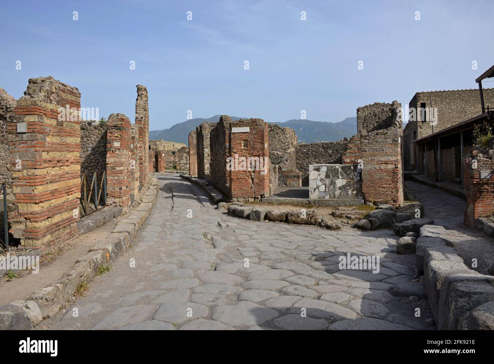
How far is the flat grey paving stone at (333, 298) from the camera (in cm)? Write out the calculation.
Edge pixels: (319, 297), (352, 297)
True size ≈ 35.4 cm
Size in the image = 352 − 319 = 33 px
Focal length ≈ 330 px
Depth = focal length × true size ÷ size in the image = 330 × 35.4 ÷ 33 = 354.0 cm
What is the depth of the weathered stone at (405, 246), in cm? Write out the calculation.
Edge pixels: (396, 245), (415, 245)
True size ≈ 31.7 cm
Size in the image = 415 − 396 = 19 px
Depth = focal length × true size ÷ size in the image = 330 × 31.7 ÷ 19 = 550.6 cm
